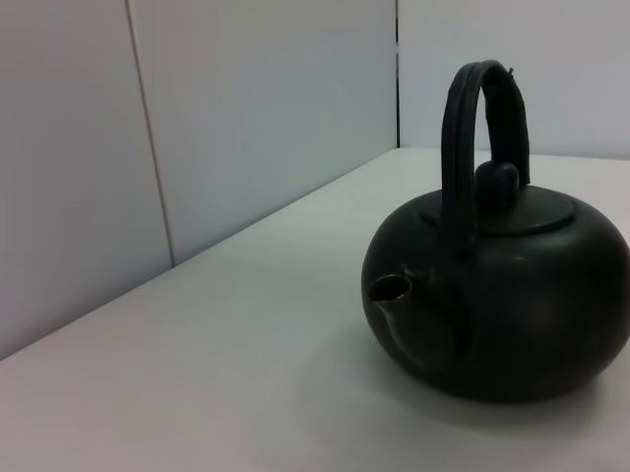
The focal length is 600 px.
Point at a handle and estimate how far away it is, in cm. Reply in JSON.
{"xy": [488, 76], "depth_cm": 29.8}
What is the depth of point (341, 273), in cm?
44.6
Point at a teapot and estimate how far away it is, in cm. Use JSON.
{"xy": [495, 277], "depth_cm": 25.8}
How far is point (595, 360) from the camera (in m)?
0.27
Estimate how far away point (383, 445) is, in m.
0.27
